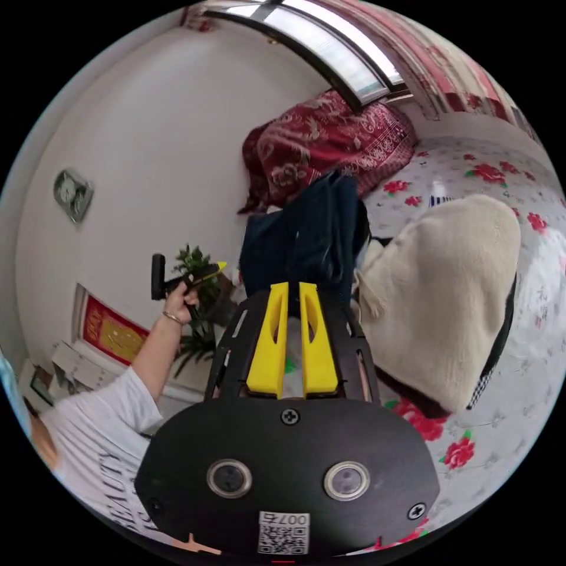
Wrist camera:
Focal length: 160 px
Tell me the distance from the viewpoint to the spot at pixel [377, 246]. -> 287 millimetres
